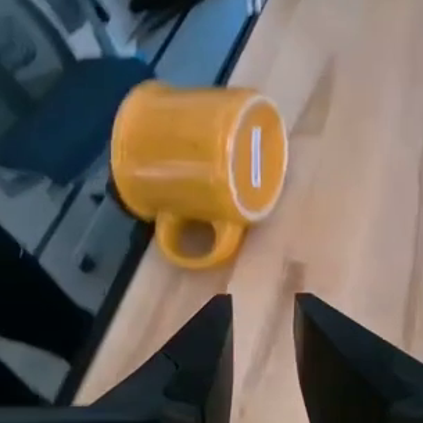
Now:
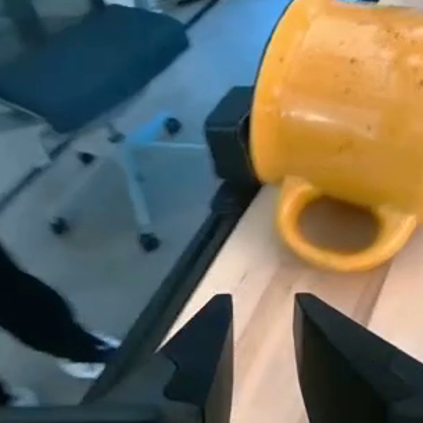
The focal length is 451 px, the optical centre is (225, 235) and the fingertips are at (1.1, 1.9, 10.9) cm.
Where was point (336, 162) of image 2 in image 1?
[177, 199]
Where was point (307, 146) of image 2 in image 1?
[156, 191]
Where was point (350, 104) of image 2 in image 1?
[167, 161]
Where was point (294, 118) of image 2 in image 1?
[141, 175]
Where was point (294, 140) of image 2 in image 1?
[146, 190]
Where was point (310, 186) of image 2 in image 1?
[172, 216]
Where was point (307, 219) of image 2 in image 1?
[182, 237]
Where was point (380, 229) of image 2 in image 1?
[216, 236]
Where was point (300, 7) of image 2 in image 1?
[132, 104]
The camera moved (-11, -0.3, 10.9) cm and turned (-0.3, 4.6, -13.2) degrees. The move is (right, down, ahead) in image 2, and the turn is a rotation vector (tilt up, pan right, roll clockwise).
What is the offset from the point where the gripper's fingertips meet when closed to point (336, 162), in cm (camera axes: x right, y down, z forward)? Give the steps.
Same point in image 1: (177, 199)
Lens distortion: small
Without the rotation = (177, 199) rotated by (0.3, -4.6, 13.2) degrees = (150, 182)
Parallax in x = 150 - 336 = -186 px
Pixels from centre = 150 - 225 = -75 px
Depth = (focal length * move right - pixels from centre * move ahead) / parallax = (451 * (-11) - (-75) * 10.9) / (-186) = (-4961 - (-817.5)) / (-186) = -4143.5 / (-186) = 22.3 cm
Right of the camera = (x - centre x) * depth / focal length = (336 - 225) * 22.3 / 451 = 5.5 cm
Down from the camera = (y - centre y) * depth / focal length = (162 - 235) * 22.3 / 451 = -3.6 cm
From the fingertips = (right, down, depth) - fingertips = (5.5, -3.6, 22.3) - (1.1, 1.9, 10.9) = (4.4, -5.5, 11.4) cm
Between the fingers? no
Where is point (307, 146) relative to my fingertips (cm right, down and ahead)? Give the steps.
Same point in image 1: (156, 191)
Lens distortion: small
Without the rotation = (156, 191) rotated by (0.3, -4.6, 13.2) degrees = (131, 169)
Parallax in x = 131 - 307 = -176 px
Pixels from centre = 131 - 225 = -94 px
Depth = (focal length * move right - pixels from centre * move ahead) / parallax = (451 * (-11) - (-94) * 10.9) / (-176) = (-4961 - (-1024.6)) / (-176) = -3936.4 / (-176) = 22.4 cm
Right of the camera = (x - centre x) * depth / focal length = (307 - 225) * 22.4 / 451 = 4.1 cm
Down from the camera = (y - centre y) * depth / focal length = (146 - 235) * 22.4 / 451 = -4.4 cm
From the fingertips = (right, down, depth) - fingertips = (4.1, -4.4, 22.4) - (1.1, 1.9, 10.9) = (3.0, -6.3, 11.5) cm
Between the fingers? no
